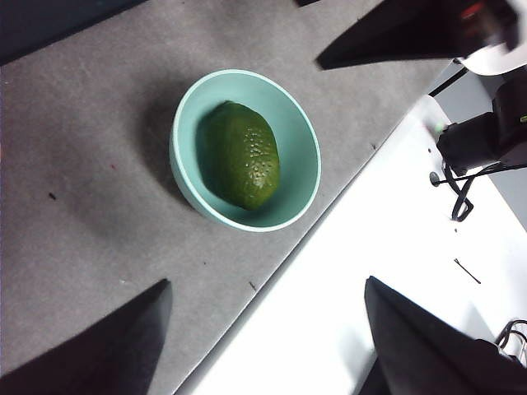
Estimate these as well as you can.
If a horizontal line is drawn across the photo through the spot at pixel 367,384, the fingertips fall above it.
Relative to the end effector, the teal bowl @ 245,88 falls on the left.
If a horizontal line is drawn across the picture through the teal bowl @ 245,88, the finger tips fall below it.
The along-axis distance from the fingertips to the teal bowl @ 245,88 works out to 20 cm.
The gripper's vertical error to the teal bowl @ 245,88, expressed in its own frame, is 5 cm up.
